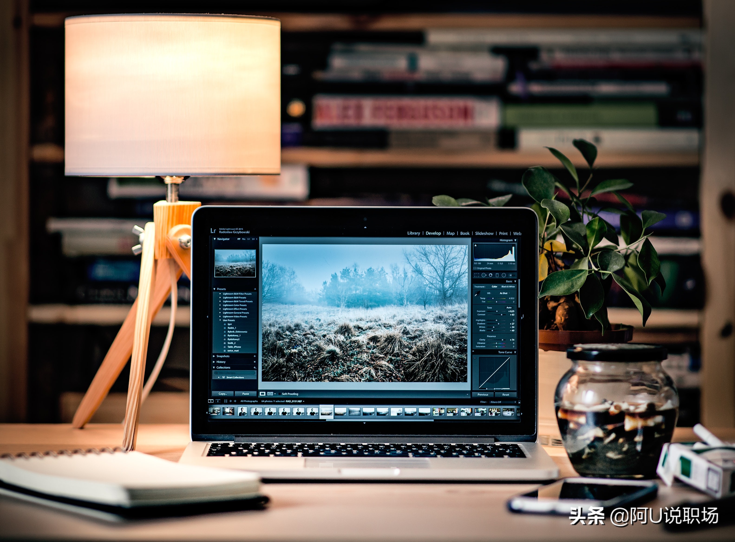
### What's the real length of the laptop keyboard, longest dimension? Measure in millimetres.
about 277 mm

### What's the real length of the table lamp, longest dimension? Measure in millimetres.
about 408 mm

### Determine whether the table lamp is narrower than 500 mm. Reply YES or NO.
YES

